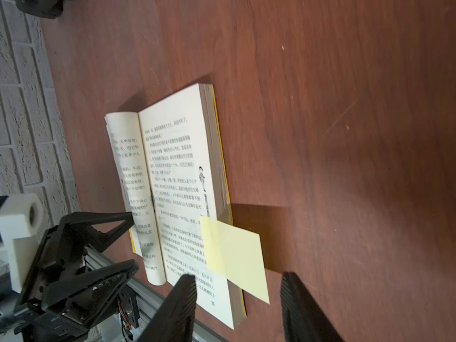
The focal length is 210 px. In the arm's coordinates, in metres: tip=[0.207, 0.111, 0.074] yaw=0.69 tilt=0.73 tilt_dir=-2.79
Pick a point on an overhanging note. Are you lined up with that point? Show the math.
Overhanging note: pixel (232, 245)
Where the gripper would land if lowered vertically: (308, 222)
Offset right in the image: about -0.064 m
Offset up in the image: about -0.038 m
Image right, in the arm's axes = (cos(yaw), sin(yaw)) = (cos(0.69), sin(0.69)) = (0.771, 0.637)
Image up, in the arm's axes = (-sin(yaw), cos(yaw)) = (-0.637, 0.771)
Move = offset right * image right + offset up * image up = -0.064 * (0.771, 0.637) + (-0.038) * (-0.637, 0.771) = (-0.025, -0.070) m
Goal = tip + move = (0.207, 0.111) + (-0.025, -0.070) = (0.182, 0.041) m
Distance to move = sqrt((-0.025)^2 + (-0.070)^2) = 0.074 m
Lined up (within 0.02 m)? 0.074 >= 0.02, so no
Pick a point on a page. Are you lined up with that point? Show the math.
Page: pixel (121, 122)
Where the gripper would land if lowered vertically: (308, 222)
Offset right in the image: about -0.223 m
Offset up in the image: about 0.056 m
Image right, in the arm's axes = (cos(yaw), sin(yaw)) = (cos(0.69), sin(0.69)) = (0.771, 0.637)
Image up, in the arm's axes = (-sin(yaw), cos(yaw)) = (-0.637, 0.771)
Move = offset right * image right + offset up * image up = -0.223 * (0.771, 0.637) + 0.056 * (-0.637, 0.771) = (-0.208, -0.099) m
Goal = tip + move = (0.207, 0.111) + (-0.208, -0.099) = (-0.001, 0.012) m
Distance to move = sqrt((-0.208)^2 + (-0.099)^2) = 0.230 m
Lined up (within 0.02 m)? 0.230 >= 0.02, so no
